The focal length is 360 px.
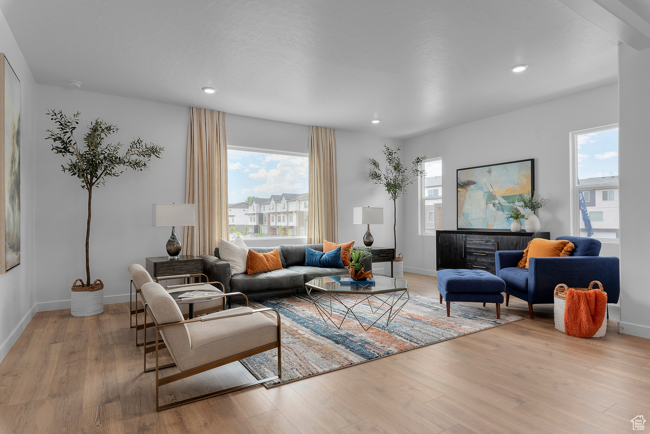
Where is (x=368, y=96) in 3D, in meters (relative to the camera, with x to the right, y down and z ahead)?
(0.62, -1.71, 5.10)

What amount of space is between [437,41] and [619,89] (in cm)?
197

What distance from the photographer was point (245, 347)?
2.41m

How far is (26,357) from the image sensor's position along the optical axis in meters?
3.05

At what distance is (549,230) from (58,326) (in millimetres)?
6522

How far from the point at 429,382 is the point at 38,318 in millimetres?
4484

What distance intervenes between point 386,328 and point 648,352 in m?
2.24

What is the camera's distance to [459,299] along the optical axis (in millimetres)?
4141

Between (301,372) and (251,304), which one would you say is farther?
(251,304)

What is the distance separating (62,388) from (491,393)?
9.53ft

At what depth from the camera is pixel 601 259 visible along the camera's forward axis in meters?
3.91

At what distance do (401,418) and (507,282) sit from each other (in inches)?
120

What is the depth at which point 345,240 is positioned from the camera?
719 cm

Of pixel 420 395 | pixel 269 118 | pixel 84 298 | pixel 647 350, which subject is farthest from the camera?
pixel 269 118

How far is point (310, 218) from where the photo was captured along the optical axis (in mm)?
6703

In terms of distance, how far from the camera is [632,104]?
3.57m

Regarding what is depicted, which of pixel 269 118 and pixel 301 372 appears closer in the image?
pixel 301 372

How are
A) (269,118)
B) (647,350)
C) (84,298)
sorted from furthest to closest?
1. (269,118)
2. (84,298)
3. (647,350)

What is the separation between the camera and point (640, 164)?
352 cm

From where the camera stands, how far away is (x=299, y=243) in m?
6.65

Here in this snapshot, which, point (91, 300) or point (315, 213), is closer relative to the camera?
point (91, 300)

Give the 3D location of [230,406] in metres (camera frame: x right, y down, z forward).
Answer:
(-0.58, 1.17, 2.22)

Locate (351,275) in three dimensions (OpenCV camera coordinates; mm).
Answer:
(302, 669, 4082)
